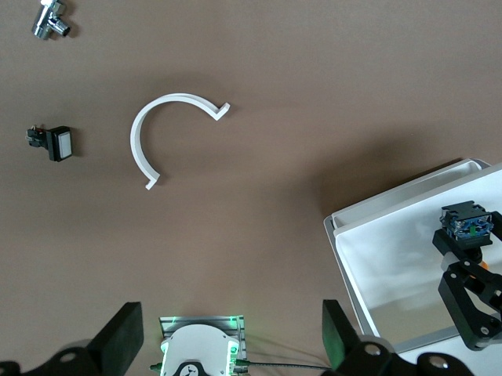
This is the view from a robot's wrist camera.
Input: Looking down the gripper's axis, how far ahead of the tips is the white curved strip located at (198, 101)?
Output: 300mm
Input: In the end effector's frame, what is the left/right and up/down move toward the white curved strip located at (198, 101)?
Output: 72mm left / 170mm up
